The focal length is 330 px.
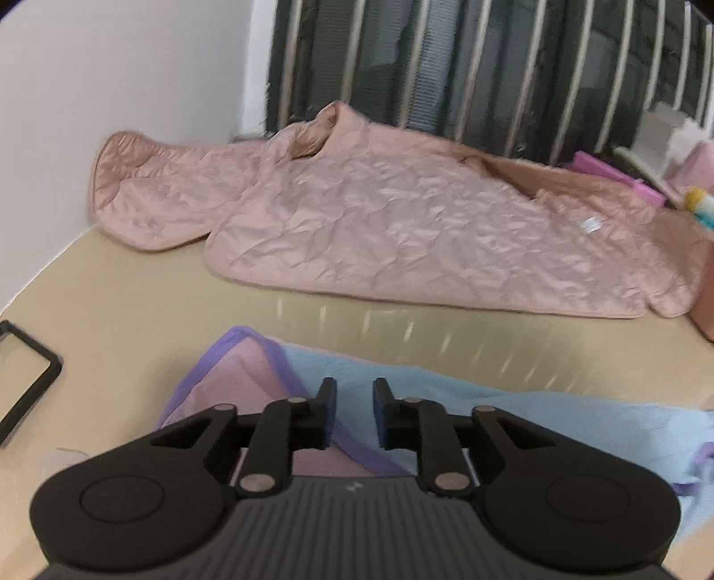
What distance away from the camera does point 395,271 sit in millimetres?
281

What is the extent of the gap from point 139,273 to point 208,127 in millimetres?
473

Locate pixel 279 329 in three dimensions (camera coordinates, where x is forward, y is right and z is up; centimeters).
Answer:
(21.9, -5.2, -1.6)

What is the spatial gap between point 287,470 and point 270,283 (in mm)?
201

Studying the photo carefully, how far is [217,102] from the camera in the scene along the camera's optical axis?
567 millimetres

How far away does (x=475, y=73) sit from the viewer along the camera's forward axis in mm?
575

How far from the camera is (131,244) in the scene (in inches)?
10.59

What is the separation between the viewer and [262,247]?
28.0 centimetres

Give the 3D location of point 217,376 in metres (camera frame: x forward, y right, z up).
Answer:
(0.180, -0.082, -0.042)

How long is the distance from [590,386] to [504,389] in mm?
87

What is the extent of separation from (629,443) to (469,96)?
72.0 centimetres

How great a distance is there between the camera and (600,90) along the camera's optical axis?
0.55 m

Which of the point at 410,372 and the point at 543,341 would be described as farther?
the point at 543,341

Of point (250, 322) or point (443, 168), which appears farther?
point (443, 168)

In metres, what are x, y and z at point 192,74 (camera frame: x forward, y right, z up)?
(0.429, -0.291, 0.404)

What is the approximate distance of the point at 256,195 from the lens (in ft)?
1.10

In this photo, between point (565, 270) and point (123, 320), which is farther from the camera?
point (565, 270)

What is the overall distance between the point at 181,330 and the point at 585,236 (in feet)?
1.77

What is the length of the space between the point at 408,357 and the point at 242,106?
0.79m

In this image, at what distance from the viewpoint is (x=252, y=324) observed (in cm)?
21.9

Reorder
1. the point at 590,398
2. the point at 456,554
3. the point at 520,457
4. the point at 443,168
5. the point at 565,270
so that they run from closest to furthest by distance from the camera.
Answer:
the point at 456,554 → the point at 520,457 → the point at 590,398 → the point at 565,270 → the point at 443,168

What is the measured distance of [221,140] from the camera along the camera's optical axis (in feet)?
2.10

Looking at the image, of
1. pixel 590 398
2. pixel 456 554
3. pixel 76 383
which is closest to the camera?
pixel 456 554
